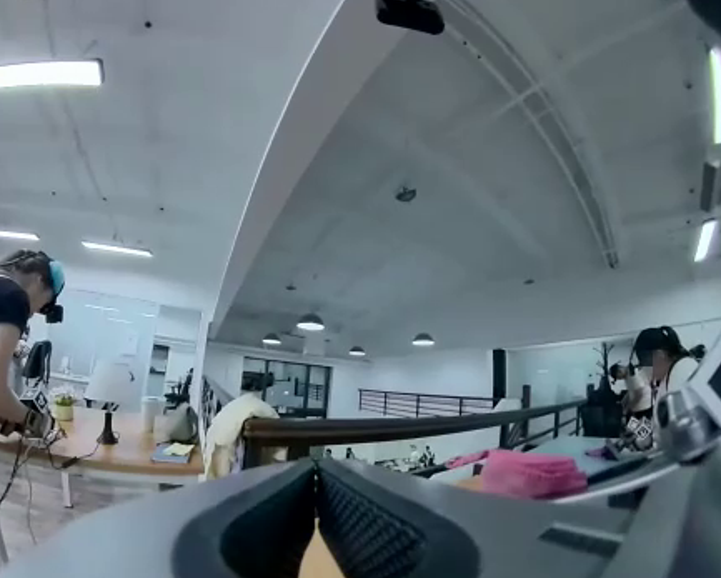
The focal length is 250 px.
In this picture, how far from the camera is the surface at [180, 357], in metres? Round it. 3.88
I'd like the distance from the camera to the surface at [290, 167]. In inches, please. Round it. 48
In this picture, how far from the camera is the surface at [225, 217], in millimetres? 3613
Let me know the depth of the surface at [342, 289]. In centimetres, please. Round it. 541
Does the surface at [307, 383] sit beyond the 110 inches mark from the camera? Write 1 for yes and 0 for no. 1
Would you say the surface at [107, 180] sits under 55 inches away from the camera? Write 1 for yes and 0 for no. 0
